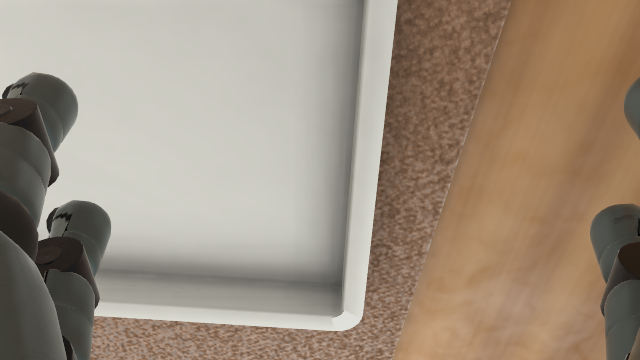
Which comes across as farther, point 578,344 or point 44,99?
point 578,344

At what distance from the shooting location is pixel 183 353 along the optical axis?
486 mm

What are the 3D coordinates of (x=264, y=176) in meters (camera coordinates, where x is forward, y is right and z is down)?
(0.373, -0.039, -0.002)

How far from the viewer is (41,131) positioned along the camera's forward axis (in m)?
0.108

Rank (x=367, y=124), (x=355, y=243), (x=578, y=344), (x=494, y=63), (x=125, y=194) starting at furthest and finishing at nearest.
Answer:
1. (x=578, y=344)
2. (x=125, y=194)
3. (x=355, y=243)
4. (x=494, y=63)
5. (x=367, y=124)

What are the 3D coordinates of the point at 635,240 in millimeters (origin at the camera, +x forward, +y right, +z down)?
(125, 75, 14)

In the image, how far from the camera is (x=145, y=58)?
332mm

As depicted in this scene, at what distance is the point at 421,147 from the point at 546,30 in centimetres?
10.5

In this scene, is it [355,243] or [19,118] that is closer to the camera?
[19,118]

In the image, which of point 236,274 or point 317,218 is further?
point 236,274

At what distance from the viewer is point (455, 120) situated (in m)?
0.350

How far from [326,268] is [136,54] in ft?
0.685

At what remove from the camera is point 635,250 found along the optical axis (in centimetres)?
12.1

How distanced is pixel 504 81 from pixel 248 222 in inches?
8.06

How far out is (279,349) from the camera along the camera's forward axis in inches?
18.75

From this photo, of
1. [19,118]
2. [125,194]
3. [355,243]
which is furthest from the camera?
[125,194]

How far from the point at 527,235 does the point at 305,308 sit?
0.179m

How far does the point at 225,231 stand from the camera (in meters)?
0.401

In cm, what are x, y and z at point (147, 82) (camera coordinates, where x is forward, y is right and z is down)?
(34.0, -11.1, -6.3)

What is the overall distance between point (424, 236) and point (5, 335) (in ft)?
1.197

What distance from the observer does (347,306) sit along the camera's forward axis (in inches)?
15.42

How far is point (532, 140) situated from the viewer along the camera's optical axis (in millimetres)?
361

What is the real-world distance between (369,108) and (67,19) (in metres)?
0.191
